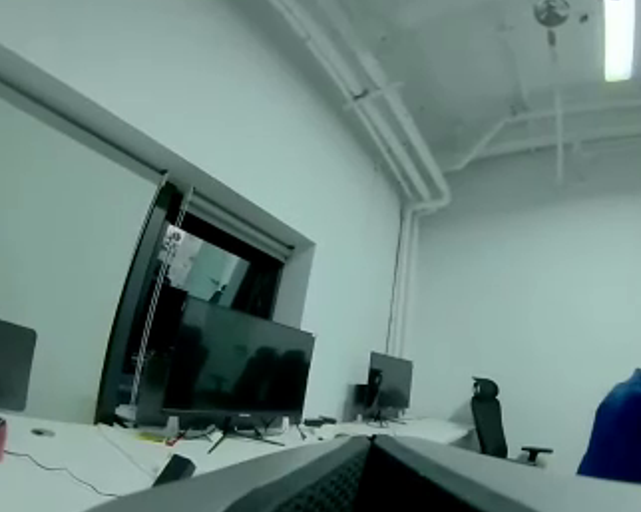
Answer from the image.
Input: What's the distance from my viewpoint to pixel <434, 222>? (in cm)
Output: 295.5 centimeters
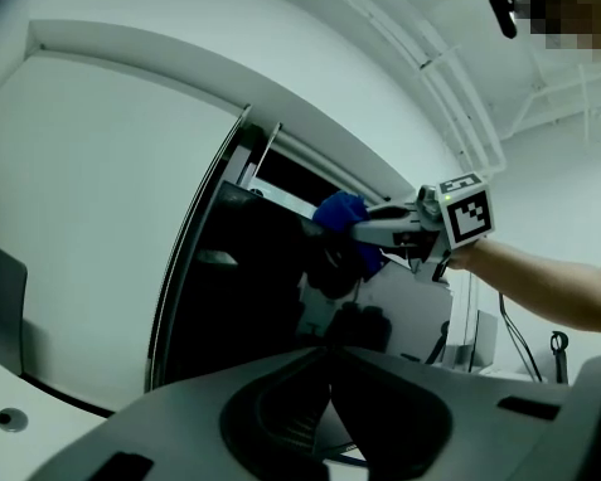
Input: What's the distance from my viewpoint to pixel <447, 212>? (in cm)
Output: 17.6 centimeters
